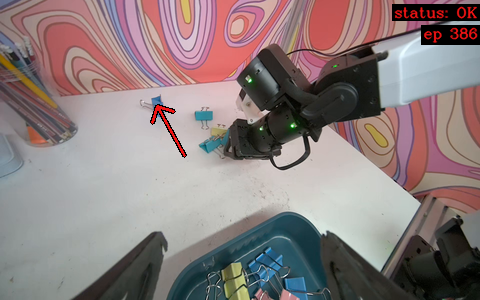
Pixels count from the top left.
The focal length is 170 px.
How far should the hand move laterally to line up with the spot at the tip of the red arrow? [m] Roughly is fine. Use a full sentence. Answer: To be in line with the spot at the tip of the red arrow, the fingertips should slide 0.22 meters left.
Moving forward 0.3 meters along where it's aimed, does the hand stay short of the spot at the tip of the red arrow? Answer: Yes
